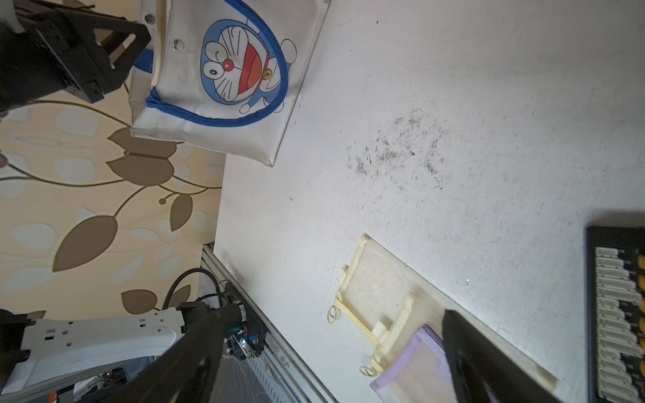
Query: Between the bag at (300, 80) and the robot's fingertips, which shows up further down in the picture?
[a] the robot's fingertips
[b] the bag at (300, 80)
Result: [a]
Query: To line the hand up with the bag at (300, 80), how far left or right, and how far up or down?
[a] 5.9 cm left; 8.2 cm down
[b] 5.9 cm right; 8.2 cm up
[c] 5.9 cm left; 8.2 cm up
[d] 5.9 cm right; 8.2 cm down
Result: [c]
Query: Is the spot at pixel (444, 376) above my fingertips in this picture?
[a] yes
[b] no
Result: [b]
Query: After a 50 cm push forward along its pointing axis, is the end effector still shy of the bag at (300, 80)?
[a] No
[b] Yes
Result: [a]
